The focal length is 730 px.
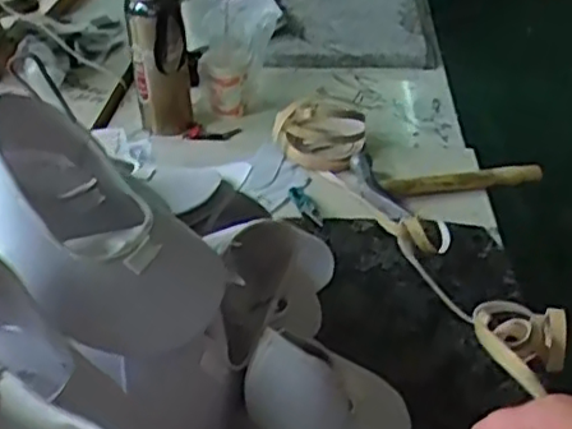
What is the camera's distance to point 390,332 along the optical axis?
695mm

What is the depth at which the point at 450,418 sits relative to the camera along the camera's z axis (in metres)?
0.614

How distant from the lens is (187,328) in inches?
18.83

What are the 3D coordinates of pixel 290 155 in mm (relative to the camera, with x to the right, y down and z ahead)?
(6, -77, 956)

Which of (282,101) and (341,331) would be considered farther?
(282,101)

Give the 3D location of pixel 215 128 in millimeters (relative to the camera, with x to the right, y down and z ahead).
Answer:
(-103, -125, 1065)

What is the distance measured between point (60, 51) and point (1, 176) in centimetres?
79.0

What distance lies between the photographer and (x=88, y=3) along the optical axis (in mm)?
1395

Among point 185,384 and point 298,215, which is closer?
point 185,384

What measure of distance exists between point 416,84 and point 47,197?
31.47 inches

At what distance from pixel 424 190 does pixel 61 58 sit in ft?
2.088

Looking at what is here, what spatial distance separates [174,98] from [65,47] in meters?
0.254

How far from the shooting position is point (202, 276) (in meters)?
0.501

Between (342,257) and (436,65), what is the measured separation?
1.865 ft

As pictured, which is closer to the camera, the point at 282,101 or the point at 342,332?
the point at 342,332

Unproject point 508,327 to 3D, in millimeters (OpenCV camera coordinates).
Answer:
(194, 99, 641)

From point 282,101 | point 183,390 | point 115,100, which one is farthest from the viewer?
point 282,101

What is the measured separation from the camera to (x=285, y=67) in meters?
1.218

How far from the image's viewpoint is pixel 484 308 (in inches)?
24.44

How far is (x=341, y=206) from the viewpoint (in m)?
0.862

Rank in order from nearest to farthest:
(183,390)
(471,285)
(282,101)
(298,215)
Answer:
1. (183,390)
2. (471,285)
3. (298,215)
4. (282,101)

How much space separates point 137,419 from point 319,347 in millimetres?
188

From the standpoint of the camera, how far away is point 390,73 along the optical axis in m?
1.209
